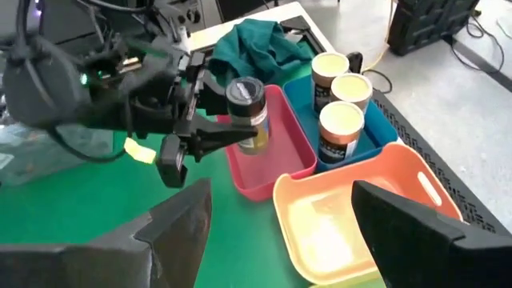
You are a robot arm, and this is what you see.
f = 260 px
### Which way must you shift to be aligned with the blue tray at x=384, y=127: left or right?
right

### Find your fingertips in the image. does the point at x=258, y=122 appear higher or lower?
higher

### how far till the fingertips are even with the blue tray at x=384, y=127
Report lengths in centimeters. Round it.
30

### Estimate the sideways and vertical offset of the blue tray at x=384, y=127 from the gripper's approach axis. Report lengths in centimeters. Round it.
19 right, 6 down

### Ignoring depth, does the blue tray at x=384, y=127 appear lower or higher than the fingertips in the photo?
higher

